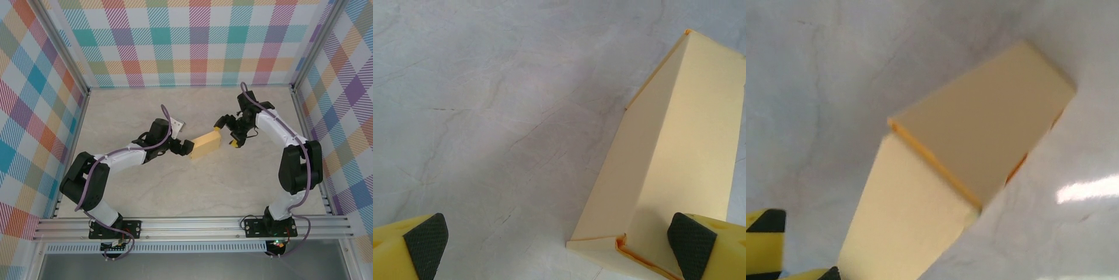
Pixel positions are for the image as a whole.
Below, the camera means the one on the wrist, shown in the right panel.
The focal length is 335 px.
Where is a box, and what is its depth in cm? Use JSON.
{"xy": [965, 157], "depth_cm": 11.2}
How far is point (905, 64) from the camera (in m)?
0.23
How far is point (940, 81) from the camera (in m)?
0.22
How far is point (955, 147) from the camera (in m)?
0.11
